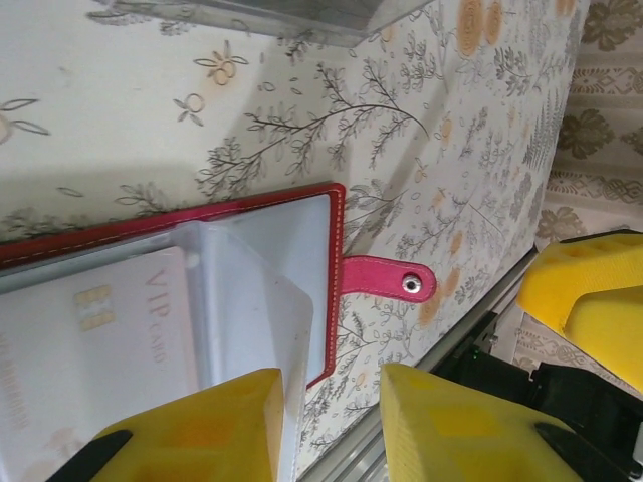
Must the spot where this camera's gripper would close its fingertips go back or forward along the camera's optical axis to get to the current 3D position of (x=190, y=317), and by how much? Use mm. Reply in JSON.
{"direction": "forward", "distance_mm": 35}

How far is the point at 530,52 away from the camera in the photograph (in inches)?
13.76

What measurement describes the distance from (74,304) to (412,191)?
193 mm

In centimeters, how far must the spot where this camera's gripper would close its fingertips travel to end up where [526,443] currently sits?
4.6

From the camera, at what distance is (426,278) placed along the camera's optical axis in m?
0.19

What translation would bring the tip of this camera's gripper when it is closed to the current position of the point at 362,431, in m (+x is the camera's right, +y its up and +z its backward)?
(0.025, -0.100, -0.182)

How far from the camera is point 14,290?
0.297 feet

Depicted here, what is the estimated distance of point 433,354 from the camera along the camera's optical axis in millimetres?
361

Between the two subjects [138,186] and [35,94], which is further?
[138,186]

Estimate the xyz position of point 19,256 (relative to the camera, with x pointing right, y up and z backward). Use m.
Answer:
(-0.074, -0.004, -0.094)

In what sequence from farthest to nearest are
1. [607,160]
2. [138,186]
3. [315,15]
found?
[607,160] > [315,15] > [138,186]

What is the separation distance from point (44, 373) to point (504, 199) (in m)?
0.41

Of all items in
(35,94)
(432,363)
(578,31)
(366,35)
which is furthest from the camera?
(578,31)

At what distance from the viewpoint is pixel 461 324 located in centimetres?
41.0

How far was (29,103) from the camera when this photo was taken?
0.09 meters

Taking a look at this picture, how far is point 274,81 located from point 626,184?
1.926 ft

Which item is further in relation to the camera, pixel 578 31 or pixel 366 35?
pixel 578 31

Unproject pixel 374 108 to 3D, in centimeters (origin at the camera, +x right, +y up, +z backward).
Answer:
(2.4, 6.5, -19.2)

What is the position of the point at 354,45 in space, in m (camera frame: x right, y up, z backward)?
(0.013, 0.085, -0.169)

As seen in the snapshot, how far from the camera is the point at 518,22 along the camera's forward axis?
30.9 centimetres

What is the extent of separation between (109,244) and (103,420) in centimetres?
5.2

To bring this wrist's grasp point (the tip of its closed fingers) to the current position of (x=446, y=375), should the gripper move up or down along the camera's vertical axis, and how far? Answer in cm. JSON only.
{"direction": "down", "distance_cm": 9.9}

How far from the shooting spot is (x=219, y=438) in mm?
63

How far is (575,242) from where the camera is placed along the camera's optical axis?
0.16 meters

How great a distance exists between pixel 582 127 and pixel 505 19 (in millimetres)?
349

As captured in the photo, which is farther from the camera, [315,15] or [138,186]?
[315,15]
